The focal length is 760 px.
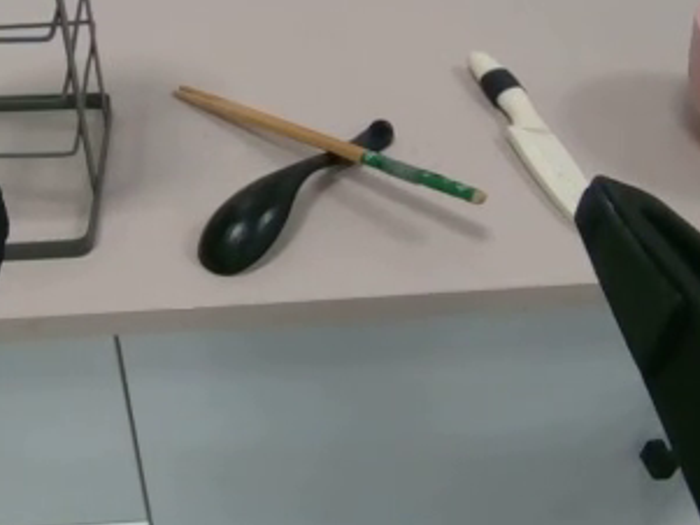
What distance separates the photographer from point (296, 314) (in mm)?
381

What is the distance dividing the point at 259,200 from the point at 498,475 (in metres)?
0.28

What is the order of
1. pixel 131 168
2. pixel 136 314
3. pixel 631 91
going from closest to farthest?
1. pixel 136 314
2. pixel 131 168
3. pixel 631 91

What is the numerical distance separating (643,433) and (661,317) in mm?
467

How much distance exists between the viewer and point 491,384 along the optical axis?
470 millimetres

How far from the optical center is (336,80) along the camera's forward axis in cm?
54.7

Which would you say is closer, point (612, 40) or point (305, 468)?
point (305, 468)

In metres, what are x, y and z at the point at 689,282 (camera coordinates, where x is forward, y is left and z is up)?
(0.110, -0.045, -0.003)

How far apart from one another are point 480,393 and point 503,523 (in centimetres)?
17.9

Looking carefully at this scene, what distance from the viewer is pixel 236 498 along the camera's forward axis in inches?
20.55

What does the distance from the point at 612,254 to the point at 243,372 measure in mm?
320

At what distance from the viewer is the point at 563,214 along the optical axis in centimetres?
44.6

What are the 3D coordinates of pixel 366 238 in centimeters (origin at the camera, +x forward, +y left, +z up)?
(41.8, -0.7, 1.3)

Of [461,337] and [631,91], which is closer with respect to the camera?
[461,337]

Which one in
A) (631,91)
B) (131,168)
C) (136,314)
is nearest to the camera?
(136,314)

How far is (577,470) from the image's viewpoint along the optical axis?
56.3 cm

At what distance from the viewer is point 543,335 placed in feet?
1.46

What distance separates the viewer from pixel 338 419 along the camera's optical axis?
47.1 cm

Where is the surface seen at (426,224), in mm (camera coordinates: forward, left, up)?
(431, -40, 21)

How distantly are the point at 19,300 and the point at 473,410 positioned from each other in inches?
10.99

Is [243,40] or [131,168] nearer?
[131,168]

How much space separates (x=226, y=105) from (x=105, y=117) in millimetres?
79

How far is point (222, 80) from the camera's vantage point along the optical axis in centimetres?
53.8
